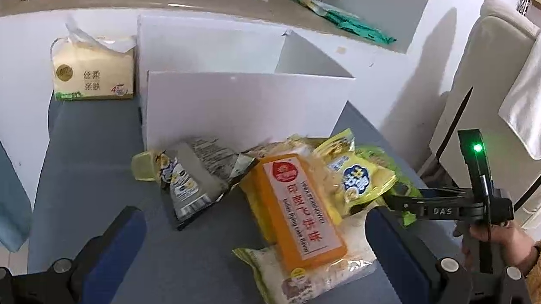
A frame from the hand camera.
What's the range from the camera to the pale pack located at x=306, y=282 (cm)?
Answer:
It's about 19.1 cm away.
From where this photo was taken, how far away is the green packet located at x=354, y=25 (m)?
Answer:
That's 0.680 m.
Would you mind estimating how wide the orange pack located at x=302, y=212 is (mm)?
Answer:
52 mm
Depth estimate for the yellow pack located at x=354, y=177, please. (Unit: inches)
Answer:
Roughly 11.4 in from the viewpoint.
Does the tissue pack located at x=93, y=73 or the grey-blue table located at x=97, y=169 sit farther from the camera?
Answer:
The more distant is the tissue pack.
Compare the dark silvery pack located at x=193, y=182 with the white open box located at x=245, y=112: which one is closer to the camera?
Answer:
The nearer one is the dark silvery pack.
